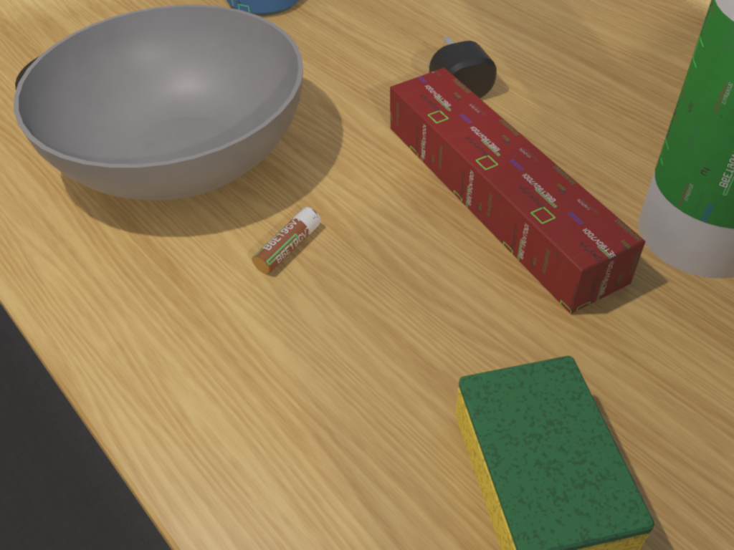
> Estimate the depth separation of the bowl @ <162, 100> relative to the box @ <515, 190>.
0.120 meters
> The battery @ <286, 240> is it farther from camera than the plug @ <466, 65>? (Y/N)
N
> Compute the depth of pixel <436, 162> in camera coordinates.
0.491 meters
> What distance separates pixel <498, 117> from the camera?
0.481 meters
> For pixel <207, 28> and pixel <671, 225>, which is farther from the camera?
Pixel <207, 28>
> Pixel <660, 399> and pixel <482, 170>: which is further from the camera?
Pixel <482, 170>
